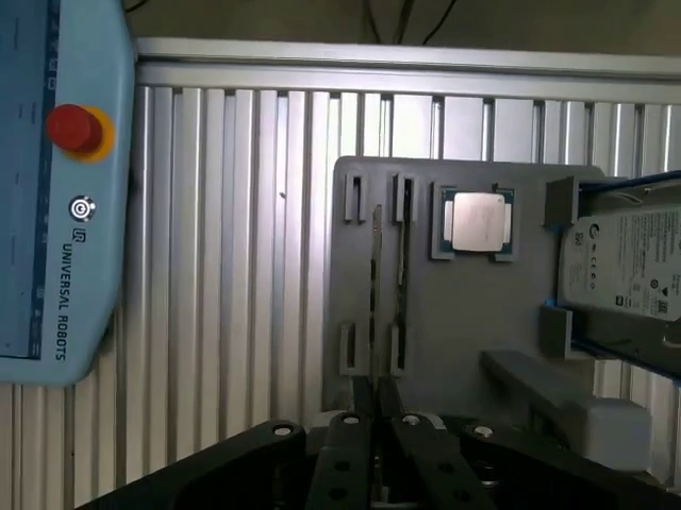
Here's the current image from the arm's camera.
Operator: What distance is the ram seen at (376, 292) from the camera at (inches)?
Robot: 12.4 inches
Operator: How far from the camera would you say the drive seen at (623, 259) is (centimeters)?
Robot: 24.6 centimeters
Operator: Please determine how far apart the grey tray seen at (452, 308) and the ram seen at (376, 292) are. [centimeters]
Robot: 6.0 centimeters
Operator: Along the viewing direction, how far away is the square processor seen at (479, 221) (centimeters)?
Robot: 30.3 centimeters
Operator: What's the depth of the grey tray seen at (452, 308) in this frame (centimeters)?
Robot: 31.8 centimeters
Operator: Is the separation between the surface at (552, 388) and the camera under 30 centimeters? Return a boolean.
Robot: True
